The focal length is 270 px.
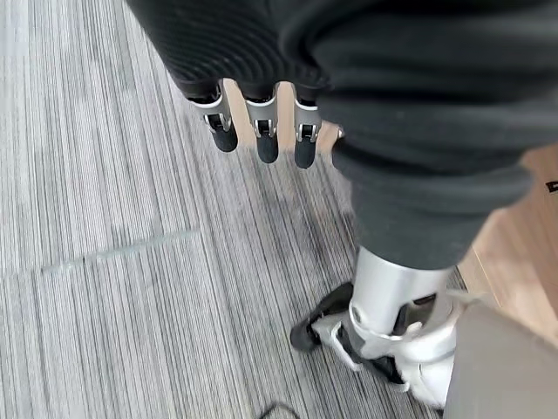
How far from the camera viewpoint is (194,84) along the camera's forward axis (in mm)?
94

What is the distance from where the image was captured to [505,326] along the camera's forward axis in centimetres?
19.8

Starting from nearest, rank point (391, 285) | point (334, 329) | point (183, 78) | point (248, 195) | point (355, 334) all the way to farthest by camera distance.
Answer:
point (183, 78)
point (391, 285)
point (355, 334)
point (334, 329)
point (248, 195)

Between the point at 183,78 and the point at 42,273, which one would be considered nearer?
the point at 183,78

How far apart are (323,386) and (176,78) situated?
0.575 metres

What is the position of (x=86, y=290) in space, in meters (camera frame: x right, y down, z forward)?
(-0.395, 0.130, 0.543)

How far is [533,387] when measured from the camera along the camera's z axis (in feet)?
0.531

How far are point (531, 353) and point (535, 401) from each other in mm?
30

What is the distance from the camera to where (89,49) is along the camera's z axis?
2.212ft

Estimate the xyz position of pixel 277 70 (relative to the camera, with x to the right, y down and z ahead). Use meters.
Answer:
(-0.002, -0.040, 0.071)

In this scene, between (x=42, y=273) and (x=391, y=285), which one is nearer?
(x=391, y=285)

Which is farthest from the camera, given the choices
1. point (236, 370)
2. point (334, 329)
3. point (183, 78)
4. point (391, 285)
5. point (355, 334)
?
point (236, 370)

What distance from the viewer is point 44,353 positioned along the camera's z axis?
20.24 inches

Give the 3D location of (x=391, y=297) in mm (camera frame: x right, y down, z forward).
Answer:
(75, 51, 192)

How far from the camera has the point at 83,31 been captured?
686 mm

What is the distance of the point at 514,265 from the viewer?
52.8cm

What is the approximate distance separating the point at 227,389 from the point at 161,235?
0.333 m

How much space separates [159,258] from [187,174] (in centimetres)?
19.4

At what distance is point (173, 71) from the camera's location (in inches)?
3.26

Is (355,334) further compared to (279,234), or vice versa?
(279,234)

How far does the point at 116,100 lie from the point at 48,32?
28.6 centimetres

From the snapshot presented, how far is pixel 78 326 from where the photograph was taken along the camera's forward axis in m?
0.528

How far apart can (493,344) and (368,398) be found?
417mm
